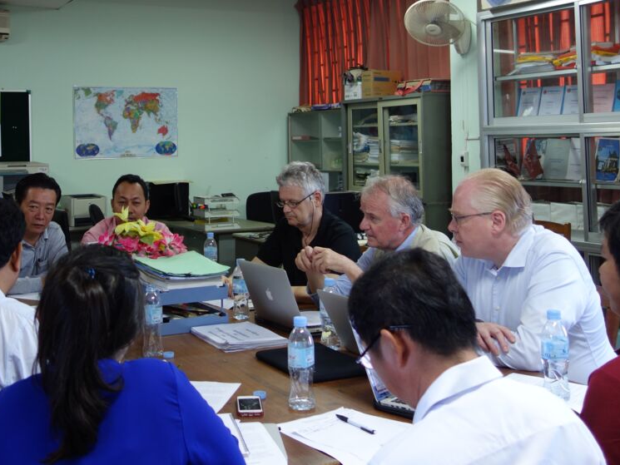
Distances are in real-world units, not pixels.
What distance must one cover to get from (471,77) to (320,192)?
266cm

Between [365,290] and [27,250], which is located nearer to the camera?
[365,290]

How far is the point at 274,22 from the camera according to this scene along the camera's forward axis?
799 centimetres

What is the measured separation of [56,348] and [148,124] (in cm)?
629

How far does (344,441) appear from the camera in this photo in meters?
1.80

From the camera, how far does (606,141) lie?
4.98 metres

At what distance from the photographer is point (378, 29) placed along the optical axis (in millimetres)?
7077

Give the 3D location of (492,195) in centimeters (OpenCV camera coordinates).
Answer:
(56, -11, 249)

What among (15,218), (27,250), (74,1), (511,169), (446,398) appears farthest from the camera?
(74,1)

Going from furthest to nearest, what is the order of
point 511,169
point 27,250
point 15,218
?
point 511,169, point 27,250, point 15,218

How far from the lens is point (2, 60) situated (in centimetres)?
661

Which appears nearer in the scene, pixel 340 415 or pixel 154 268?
pixel 340 415

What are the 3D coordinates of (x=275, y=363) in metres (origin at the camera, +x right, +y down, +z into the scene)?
(-0.11, 0.40, 2.40)

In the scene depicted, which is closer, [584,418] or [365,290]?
[365,290]

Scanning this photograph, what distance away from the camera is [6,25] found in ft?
21.3

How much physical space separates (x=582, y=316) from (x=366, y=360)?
748 mm

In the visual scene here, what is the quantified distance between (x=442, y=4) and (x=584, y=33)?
1081mm

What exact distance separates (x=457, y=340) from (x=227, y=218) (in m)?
5.43

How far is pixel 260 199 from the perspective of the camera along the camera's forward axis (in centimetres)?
738

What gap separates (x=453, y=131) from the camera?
6.13 meters

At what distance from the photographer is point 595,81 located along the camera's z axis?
502cm

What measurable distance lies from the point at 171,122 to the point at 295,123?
4.47ft

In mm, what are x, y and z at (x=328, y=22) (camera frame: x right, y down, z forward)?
(173, -2056, 7678)
